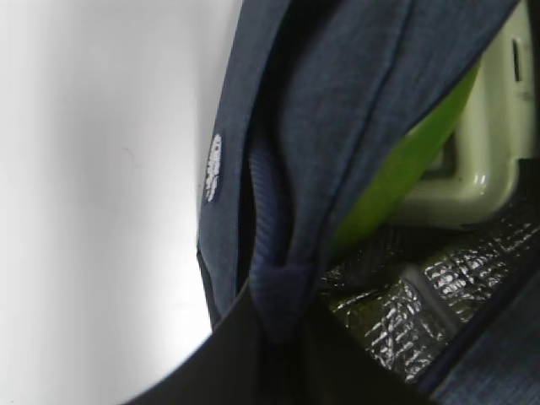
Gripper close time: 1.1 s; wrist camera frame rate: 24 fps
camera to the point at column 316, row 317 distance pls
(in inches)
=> 3.7
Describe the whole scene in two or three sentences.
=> A close-up view shows an open dark blue-grey fabric bag with a shiny, crinkled lining, resting against a plain white surface. Inside it are a pale green plastic item with rounded corners and something brighter green. The bottom of the view is dark and blurry.
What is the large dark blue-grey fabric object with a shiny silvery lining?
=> It appears to be an insulated fabric bag, like a lunch bag.
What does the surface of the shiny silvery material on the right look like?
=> Crinkled and reflective
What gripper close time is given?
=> The gripper close time is 1.1 s.
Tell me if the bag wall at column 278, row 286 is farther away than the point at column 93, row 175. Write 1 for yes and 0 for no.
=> 0
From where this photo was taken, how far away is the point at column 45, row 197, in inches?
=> 11.1
